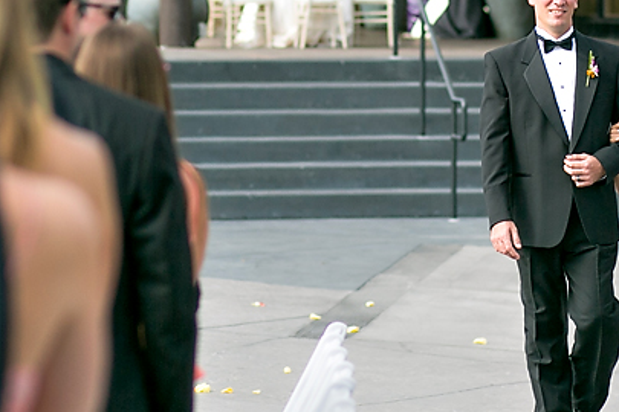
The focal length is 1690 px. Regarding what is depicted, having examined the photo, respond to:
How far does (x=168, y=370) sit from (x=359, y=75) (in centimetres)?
1147

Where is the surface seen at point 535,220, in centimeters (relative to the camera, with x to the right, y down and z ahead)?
(84, 5, 640)

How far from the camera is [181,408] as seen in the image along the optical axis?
3238mm

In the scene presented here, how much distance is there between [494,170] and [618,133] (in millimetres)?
488

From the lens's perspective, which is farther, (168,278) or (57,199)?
(168,278)

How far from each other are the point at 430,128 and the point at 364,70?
1.01m

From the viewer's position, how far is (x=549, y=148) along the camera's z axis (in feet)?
21.1

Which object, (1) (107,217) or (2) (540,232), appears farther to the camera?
(2) (540,232)

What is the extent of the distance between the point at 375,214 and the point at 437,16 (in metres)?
6.47

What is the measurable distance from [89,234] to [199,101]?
1227cm

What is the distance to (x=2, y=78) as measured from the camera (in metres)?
1.66

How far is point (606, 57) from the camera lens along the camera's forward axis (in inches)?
256

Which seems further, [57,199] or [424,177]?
[424,177]

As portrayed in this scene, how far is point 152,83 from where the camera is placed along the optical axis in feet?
10.9

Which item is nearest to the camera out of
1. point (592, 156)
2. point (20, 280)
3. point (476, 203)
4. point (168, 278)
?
point (20, 280)

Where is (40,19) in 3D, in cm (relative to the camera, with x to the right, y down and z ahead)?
(-42, -29, 259)

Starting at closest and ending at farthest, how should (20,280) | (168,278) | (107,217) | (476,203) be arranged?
1. (20,280)
2. (107,217)
3. (168,278)
4. (476,203)

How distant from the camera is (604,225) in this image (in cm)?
640

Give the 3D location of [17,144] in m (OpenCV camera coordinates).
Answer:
(-0.30, -0.06, 1.72)

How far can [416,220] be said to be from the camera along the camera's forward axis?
1269 centimetres

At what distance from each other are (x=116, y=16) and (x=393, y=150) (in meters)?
10.1

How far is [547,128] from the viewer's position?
645 cm

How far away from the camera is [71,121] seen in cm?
278
